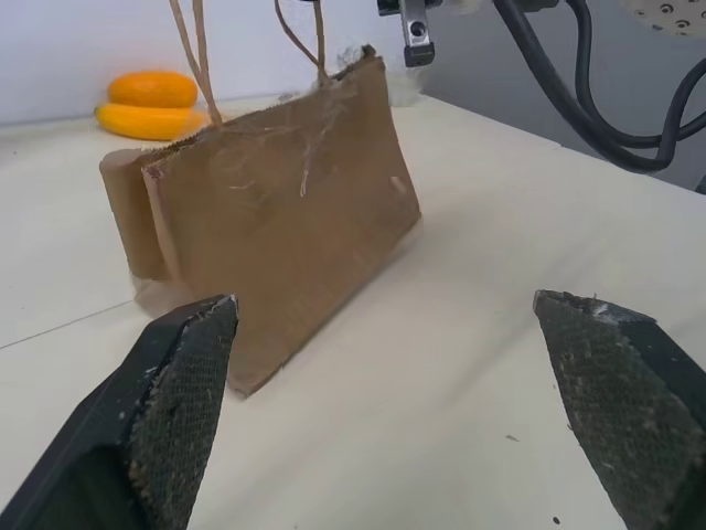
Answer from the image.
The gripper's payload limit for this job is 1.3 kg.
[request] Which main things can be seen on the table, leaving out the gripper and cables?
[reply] A brown paper bag and two yellow-orange items
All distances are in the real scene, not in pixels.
[request] Give me the direct distance from the spot at pixel 468,381 to the spot at pixel 238,403.
[reply] Around 134 millimetres.
[request] If you stretched a string from the orange fruit at 153,88 straight to the banana at 149,118, how long would it be?
[reply] Around 78 millimetres.
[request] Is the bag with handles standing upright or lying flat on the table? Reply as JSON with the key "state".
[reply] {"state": "upright"}
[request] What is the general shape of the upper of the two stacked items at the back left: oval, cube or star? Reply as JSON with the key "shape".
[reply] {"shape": "oval"}
[request] What's the camera's distance to the orange fruit at 153,88?
[reply] Around 576 millimetres.
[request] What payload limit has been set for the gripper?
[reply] 1.3 kg
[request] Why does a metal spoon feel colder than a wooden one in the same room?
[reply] Metal conducts heat away from your hand faster than wood does.
